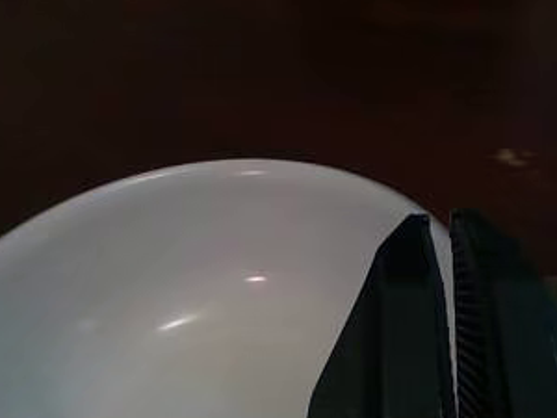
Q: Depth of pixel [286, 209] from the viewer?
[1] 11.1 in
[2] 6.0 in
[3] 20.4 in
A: 1
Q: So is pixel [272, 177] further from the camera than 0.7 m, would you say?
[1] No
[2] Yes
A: 1
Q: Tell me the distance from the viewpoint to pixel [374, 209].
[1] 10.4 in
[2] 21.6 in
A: 1
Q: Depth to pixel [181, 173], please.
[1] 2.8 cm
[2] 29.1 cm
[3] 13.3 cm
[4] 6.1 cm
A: 2
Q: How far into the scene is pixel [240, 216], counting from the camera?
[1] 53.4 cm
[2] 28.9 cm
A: 2
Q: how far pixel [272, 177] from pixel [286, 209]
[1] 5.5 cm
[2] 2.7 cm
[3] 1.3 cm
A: 3
